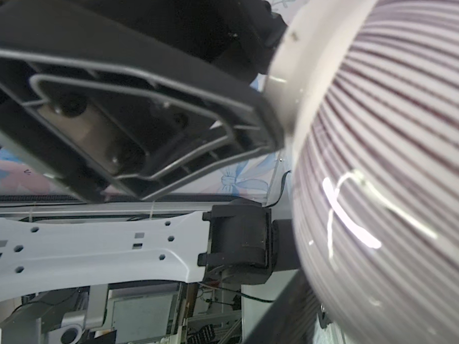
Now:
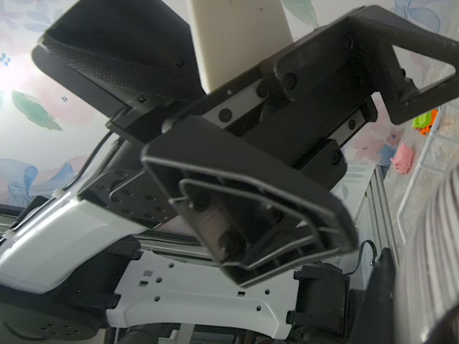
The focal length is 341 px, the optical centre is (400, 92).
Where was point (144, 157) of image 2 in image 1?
moved
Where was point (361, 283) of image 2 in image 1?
[286, 213]
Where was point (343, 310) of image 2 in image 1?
[265, 242]
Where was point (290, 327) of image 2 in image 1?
[204, 269]
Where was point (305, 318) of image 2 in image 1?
[220, 258]
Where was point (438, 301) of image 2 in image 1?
moved
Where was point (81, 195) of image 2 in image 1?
out of view
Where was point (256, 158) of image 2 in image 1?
moved
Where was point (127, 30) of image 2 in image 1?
out of view
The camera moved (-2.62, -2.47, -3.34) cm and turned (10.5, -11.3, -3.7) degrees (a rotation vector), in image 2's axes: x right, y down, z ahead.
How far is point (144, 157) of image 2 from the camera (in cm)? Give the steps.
Match in image 1: it moved, so can't triangulate
Estimated depth ≈ 11.1 cm
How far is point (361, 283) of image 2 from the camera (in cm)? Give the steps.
Match in image 1: (286, 213)
Lens distortion: small, but non-square pixels can throw off triangulation
Estimated depth ≈ 51.4 cm
